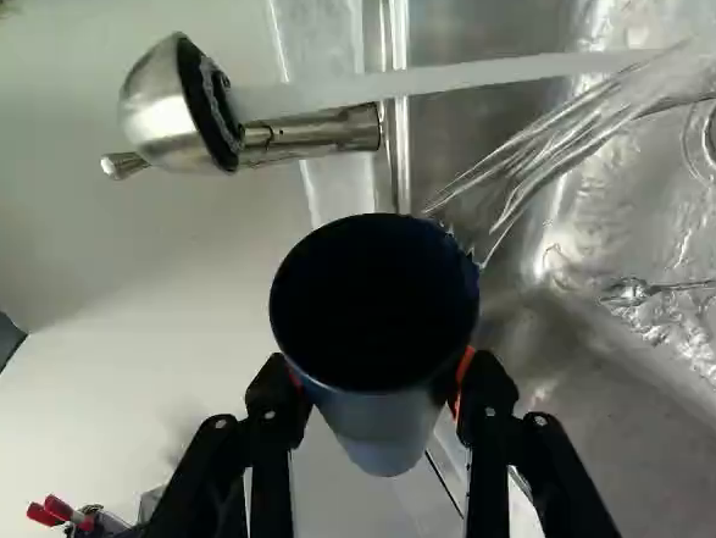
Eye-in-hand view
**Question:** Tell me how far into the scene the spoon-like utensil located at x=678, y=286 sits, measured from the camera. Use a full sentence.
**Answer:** The estimated depth of the spoon-like utensil located at x=678, y=286 from the camera is 27.5cm.

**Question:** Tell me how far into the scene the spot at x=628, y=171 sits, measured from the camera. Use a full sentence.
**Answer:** The estimated depth of the spot at x=628, y=171 from the camera is 29.8cm.

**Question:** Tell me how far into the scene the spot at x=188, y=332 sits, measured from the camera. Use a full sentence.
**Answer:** The estimated depth of the spot at x=188, y=332 from the camera is 50.9cm.

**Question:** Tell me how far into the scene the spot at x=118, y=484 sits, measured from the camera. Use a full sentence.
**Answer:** The estimated depth of the spot at x=118, y=484 from the camera is 60.8cm.

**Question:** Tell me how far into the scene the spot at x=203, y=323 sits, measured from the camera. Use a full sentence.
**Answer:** The estimated depth of the spot at x=203, y=323 from the camera is 51.0cm.

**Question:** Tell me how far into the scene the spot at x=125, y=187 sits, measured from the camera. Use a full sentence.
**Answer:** The estimated depth of the spot at x=125, y=187 from the camera is 39.1cm.

